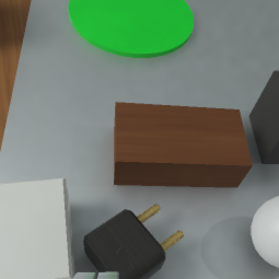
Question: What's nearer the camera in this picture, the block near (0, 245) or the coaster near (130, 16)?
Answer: The block

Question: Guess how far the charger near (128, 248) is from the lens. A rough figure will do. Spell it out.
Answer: Fifteen centimetres

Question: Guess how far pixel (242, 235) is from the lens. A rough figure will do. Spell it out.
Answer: Nineteen centimetres

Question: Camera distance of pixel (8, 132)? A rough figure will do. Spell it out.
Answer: Twenty-two centimetres

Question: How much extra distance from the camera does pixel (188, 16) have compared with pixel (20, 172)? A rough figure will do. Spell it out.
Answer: Eleven centimetres

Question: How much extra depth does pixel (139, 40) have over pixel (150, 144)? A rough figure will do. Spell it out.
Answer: Nine centimetres

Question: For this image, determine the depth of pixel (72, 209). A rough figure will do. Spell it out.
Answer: Nineteen centimetres

